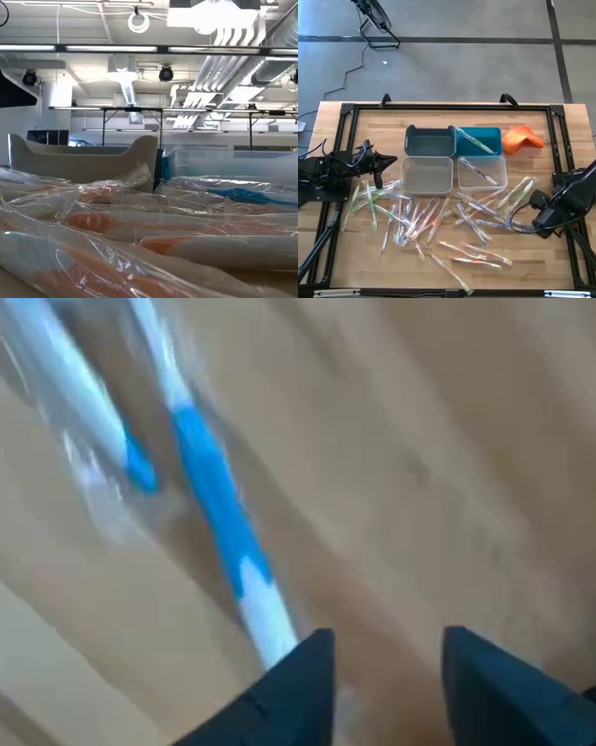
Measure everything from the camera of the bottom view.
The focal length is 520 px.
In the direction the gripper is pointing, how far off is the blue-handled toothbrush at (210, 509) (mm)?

60 millimeters

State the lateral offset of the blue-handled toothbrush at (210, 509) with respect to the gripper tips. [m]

0.053 meters left

